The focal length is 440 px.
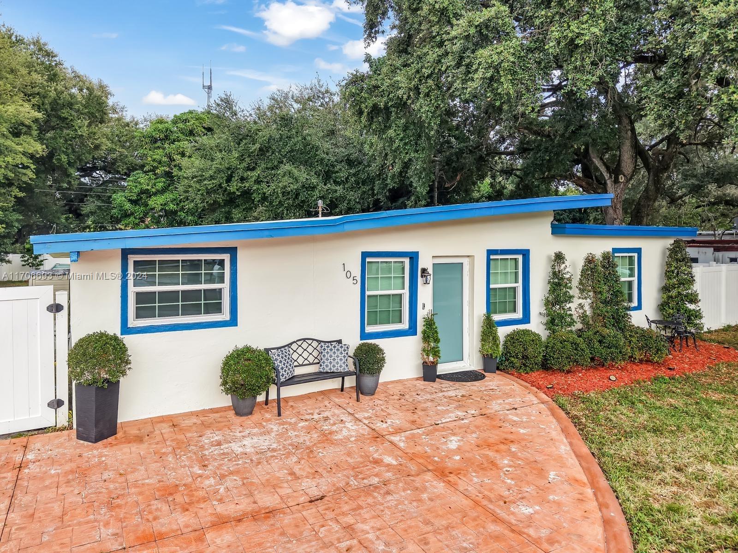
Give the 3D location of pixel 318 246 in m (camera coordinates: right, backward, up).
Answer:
(-0.82, -7.12, 0.48)

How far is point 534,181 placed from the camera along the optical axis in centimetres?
1725

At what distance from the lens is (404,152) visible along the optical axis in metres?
13.8

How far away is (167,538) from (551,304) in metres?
7.87

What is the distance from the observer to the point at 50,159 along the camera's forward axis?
2331 cm

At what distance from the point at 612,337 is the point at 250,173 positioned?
587 inches

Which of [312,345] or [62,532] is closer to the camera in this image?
[62,532]

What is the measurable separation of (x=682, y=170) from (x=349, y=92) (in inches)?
550

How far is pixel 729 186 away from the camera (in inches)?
761

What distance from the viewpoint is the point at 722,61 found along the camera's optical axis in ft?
26.4

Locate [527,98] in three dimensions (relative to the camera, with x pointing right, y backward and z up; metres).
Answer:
(3.80, -10.48, 4.26)

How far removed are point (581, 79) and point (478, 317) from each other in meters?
6.17

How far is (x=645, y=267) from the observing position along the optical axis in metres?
10.7

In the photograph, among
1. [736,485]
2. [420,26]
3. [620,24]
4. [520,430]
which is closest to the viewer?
[736,485]

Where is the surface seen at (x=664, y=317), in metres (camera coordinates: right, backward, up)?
(7.24, -10.69, -1.00)

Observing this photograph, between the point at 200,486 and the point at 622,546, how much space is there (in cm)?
372

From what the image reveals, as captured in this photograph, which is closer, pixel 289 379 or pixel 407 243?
pixel 289 379

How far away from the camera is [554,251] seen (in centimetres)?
920

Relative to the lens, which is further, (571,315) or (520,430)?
(571,315)

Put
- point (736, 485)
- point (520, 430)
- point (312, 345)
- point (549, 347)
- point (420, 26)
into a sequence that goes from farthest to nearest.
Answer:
point (420, 26)
point (549, 347)
point (312, 345)
point (520, 430)
point (736, 485)

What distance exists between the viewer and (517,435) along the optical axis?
5516 mm

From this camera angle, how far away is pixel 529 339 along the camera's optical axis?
27.5 ft

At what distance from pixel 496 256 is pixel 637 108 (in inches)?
271
